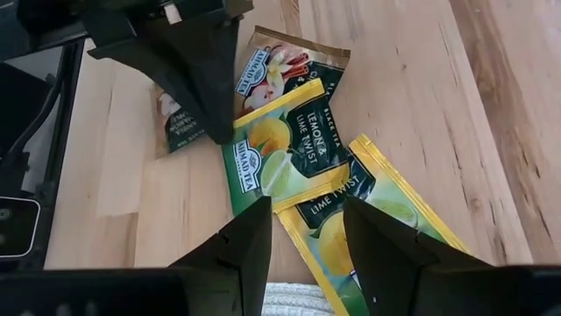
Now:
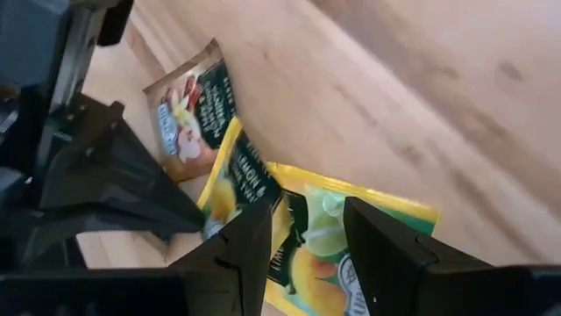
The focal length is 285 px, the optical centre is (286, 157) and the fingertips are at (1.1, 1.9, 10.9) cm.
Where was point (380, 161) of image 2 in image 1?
[447, 194]
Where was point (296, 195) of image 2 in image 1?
[368, 172]
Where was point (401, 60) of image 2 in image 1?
[508, 140]
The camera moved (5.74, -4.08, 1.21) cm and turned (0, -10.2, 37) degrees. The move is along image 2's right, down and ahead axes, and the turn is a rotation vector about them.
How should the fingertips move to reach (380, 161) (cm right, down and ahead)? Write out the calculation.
Match in image 1: (447, 194)
Lens distortion: small
Without the rotation = (447, 194) rotated by (0, 10.2, -37) degrees = (507, 64)
Parallax in x = 507 − 380 = 127 px
Pixels from centre = 507 − 286 = 221 px
Depth = (focal length × move right − pixels from centre × move ahead) ÷ parallax = (285 × 5.74 − 221 × 1.21) ÷ 127 = (1635.9 − 267.41) ÷ 127 = 1368.49 ÷ 127 = 10.8 cm
Right of the camera = (x − centre x) × depth ÷ focal length = (380 − 286) × 10.8 ÷ 285 = 3.6 cm
Down from the camera = (y − centre y) × depth ÷ focal length = (161 − 157) × 10.8 ÷ 285 = 0.2 cm
From the fingertips = (right, down, depth) − fingertips = (3.6, 0.2, 10.8) − (1.1, 1.9, 10.9) = (2.5, -1.7, -0.1) cm
If I closed now, would that point be between the fingertips? maybe
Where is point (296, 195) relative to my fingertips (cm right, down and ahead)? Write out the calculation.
Match in image 1: (368, 172)
Lens distortion: small
Without the rotation = (368, 172) rotated by (0, 10.2, -37) degrees = (415, 100)
Parallax in x = 415 − 296 = 119 px
Pixels from centre = 415 − 286 = 129 px
Depth = (focal length × move right − pixels from centre × move ahead) ÷ parallax = (285 × 5.74 − 129 × 1.21) ÷ 119 = (1635.9 − 156.09) ÷ 119 = 1479.81 ÷ 119 = 12.4 cm
Right of the camera = (x − centre x) × depth ÷ focal length = (296 − 286) × 12.4 ÷ 285 = 0.4 cm
Down from the camera = (y − centre y) × depth ÷ focal length = (195 − 157) × 12.4 ÷ 285 = 1.7 cm
From the fingertips = (right, down, depth) − fingertips = (0.4, 1.7, 12.4) − (1.1, 1.9, 10.9) = (-0.7, -0.2, 1.5) cm
If I closed now, would that point be between the fingertips? maybe
